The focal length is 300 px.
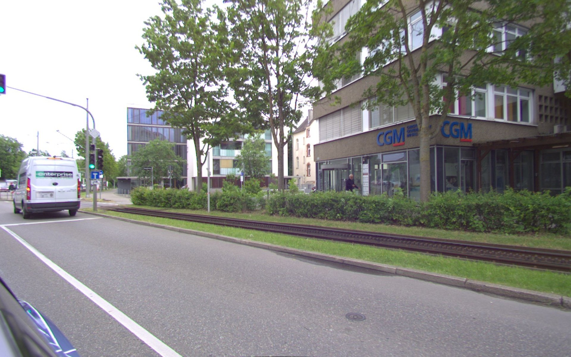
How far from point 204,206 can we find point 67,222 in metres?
6.22

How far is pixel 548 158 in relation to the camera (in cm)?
1695

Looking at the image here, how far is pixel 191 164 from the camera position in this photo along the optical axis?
44117mm

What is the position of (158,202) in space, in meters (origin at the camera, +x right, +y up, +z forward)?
(-8.14, -1.58, 19.62)

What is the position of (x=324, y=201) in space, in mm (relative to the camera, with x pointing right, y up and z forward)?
(1633, -871, 11149)

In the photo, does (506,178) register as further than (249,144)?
No

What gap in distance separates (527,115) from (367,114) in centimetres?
872

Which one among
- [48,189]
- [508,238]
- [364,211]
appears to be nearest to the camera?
[508,238]

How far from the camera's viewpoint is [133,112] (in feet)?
152

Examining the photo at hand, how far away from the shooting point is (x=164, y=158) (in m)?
39.1

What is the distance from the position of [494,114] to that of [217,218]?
48.4ft

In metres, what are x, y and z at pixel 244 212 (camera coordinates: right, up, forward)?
(-1.76, -1.64, 14.37)

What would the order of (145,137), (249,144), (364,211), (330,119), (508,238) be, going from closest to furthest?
(508,238)
(364,211)
(330,119)
(249,144)
(145,137)

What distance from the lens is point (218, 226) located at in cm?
1059

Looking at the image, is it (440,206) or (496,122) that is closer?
(440,206)

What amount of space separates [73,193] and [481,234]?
1585 centimetres

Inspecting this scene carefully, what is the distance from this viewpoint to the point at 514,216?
7.67 meters

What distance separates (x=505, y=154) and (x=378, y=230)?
46.3 ft

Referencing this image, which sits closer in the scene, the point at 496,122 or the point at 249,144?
the point at 496,122

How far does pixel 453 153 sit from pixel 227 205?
1314cm

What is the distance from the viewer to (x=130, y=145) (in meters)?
46.1

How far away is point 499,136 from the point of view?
15063mm

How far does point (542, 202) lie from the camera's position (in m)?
7.51
